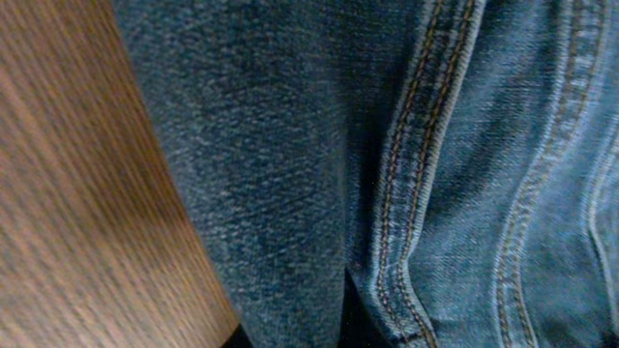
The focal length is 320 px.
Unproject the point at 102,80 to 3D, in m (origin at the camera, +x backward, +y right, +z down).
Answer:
(-0.088, -0.059, -0.027)

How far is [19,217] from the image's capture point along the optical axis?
83 millimetres

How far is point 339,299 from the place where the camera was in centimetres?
7.2

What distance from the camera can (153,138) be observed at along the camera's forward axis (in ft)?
0.315

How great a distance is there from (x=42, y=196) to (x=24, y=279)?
0.075 ft

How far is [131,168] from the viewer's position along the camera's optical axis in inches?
3.69

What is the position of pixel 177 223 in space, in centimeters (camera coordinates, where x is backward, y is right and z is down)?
(-10.1, -4.3, 1.6)

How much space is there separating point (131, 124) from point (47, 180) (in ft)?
0.085

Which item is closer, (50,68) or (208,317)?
(50,68)

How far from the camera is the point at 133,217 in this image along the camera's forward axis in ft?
0.313

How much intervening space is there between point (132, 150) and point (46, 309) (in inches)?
1.97

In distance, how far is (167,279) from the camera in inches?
3.99

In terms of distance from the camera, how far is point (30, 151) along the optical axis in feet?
0.271

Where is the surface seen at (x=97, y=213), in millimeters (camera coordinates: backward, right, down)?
(-91, -62, 11)

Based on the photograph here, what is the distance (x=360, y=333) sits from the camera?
0.196 ft

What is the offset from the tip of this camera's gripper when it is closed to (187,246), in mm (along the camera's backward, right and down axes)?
(-8, -40, -10)

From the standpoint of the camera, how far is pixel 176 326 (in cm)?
10.4

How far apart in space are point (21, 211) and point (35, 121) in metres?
0.024

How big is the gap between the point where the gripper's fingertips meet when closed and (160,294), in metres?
0.048

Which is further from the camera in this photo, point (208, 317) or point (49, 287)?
point (208, 317)

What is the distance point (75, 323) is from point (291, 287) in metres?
0.071
